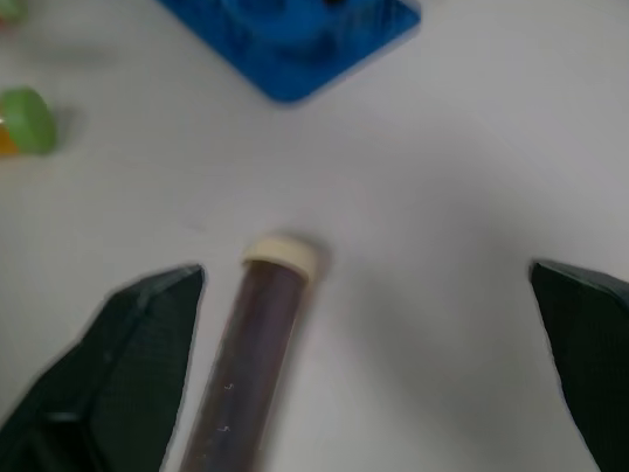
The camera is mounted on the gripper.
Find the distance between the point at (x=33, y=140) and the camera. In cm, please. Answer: 24.2 centimeters.
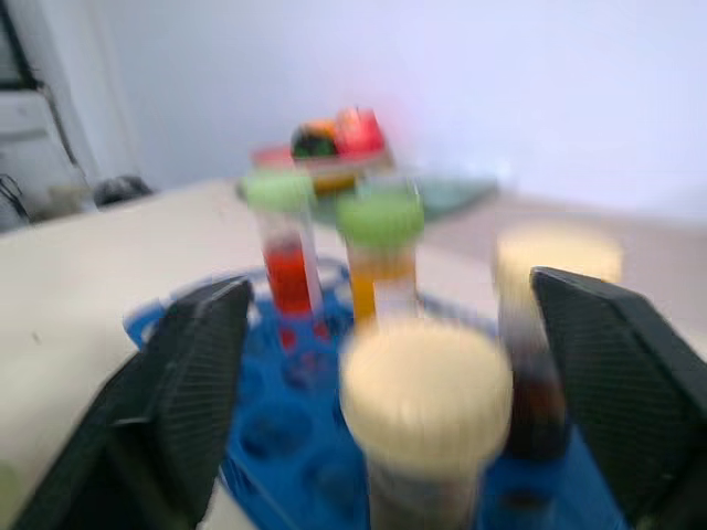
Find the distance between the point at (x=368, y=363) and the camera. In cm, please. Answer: 9.5 centimeters.
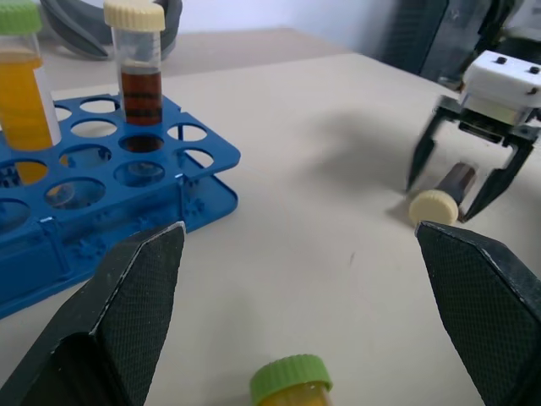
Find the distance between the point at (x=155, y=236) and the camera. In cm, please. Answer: 8.2 centimeters.
